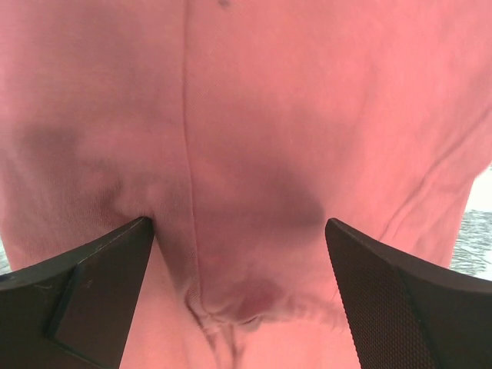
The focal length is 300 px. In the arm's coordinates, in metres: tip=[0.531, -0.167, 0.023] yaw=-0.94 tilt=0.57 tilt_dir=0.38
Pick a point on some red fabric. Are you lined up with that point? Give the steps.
Red fabric: at (241, 123)
Spot straight below the gripper: (237, 223)
Offset right in the image: about 0.001 m
Offset up in the image: about 0.049 m
Image right, in the arm's axes = (cos(yaw), sin(yaw)) = (cos(-0.94), sin(-0.94)) = (0.590, -0.808)
Image up, in the arm's axes = (-sin(yaw), cos(yaw)) = (0.808, 0.590)
Move = offset right * image right + offset up * image up = 0.001 * (0.590, -0.808) + 0.049 * (0.808, 0.590) = (0.040, 0.028) m
Goal = tip + move = (0.531, -0.167) + (0.040, 0.028) = (0.571, -0.139) m
Distance to move = sqrt(0.040^2 + 0.028^2) = 0.049 m
Lined up (within 0.02 m)? 0.049 >= 0.02, so no
